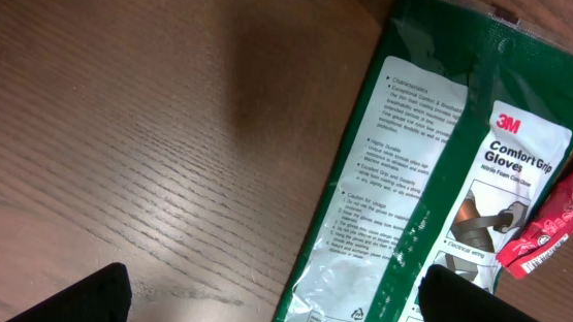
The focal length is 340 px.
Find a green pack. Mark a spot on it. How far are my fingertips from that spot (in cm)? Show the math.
Where the fingertips would meet: at (269, 283), depth: about 9.5 cm
Green pack: at (478, 95), depth: about 18.8 cm
Ahead = object depth - fingertip depth = 18.8 - 9.5 = 9.3 cm
Right of the fingertips: about 11.7 cm
Down from the fingertips: about -7.3 cm
Straight-line distance = sqrt(ahead^2 + right^2 + down^2) = sqrt(9.3^2 + 11.7^2 + (-7.3)^2) = 16.6 cm
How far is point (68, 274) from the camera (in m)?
0.209
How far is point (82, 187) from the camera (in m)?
0.198
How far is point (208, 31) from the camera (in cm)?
18.3
